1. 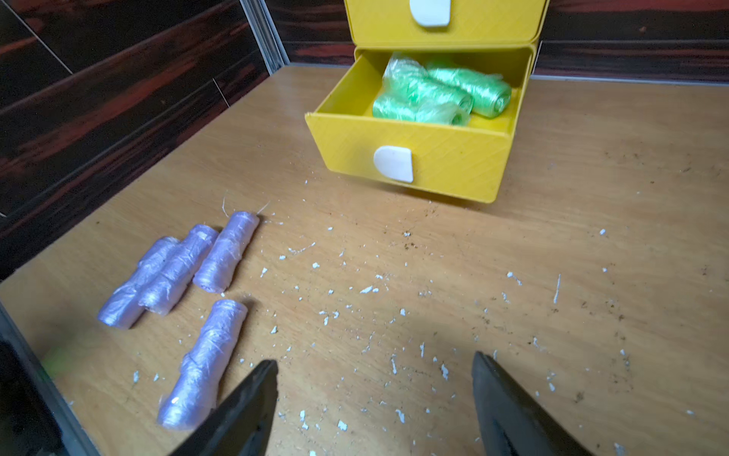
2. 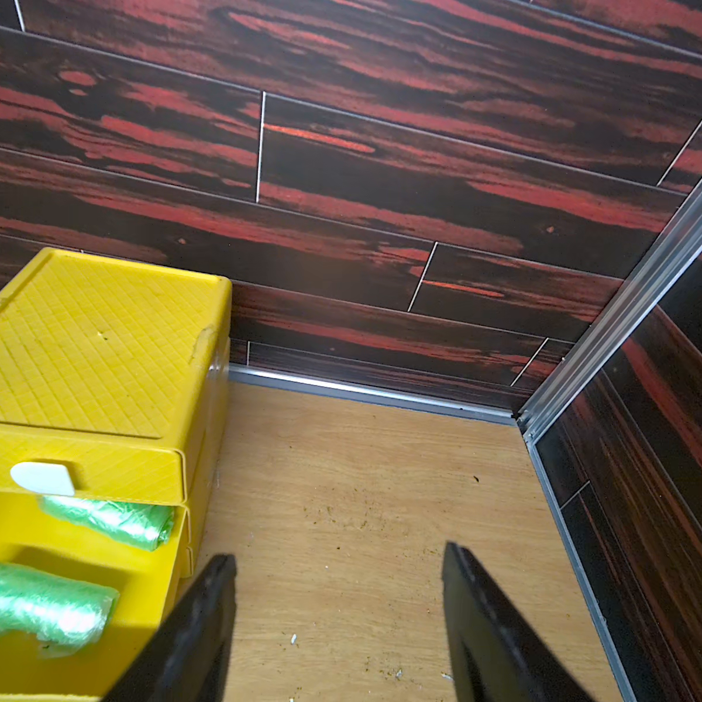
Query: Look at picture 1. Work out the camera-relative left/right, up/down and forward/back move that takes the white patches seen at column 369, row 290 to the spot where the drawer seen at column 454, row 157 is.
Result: 6.9 cm right / 11.8 cm up / 7.2 cm back
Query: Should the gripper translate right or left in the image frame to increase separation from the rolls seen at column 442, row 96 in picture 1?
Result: left
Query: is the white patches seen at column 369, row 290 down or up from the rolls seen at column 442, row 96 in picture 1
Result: down
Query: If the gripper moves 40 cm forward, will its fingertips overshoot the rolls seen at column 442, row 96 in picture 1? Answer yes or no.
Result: yes
